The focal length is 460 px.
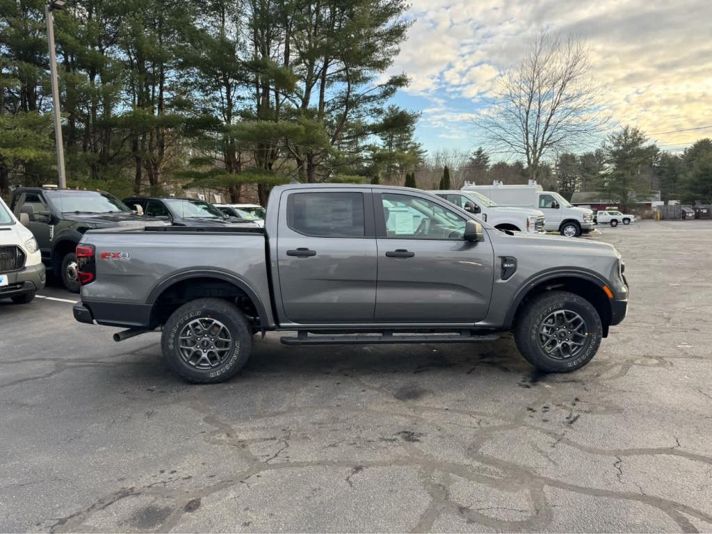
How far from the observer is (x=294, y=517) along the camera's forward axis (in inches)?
96.4

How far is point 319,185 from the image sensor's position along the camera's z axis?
14.8 ft

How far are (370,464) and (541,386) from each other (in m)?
2.06

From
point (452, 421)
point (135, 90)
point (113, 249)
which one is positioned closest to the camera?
point (452, 421)

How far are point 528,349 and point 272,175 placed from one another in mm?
19576

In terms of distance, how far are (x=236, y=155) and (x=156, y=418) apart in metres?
22.6

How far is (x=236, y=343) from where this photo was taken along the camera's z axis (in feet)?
14.0

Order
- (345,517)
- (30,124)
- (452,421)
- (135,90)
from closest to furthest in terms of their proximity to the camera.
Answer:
(345,517)
(452,421)
(30,124)
(135,90)

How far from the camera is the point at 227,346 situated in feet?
14.2

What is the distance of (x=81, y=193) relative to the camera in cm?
965

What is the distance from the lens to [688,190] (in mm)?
62250

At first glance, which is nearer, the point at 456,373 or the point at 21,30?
the point at 456,373

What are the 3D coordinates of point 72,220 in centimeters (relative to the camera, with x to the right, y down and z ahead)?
(-529, -88, 852)

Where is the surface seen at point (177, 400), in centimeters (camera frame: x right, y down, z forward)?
(-157, 117, 402)

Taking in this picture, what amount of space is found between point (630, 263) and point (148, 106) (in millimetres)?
21987

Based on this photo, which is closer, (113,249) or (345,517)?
(345,517)

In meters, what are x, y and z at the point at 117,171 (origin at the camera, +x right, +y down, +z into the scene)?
(-11.84, -4.74, 22.62)

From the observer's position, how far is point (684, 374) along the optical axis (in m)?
4.45

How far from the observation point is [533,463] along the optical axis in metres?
2.94

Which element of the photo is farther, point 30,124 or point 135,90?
point 135,90

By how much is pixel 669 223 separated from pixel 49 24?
51.2m

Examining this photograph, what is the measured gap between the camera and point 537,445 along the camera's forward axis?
317 cm

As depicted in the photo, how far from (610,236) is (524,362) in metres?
23.5
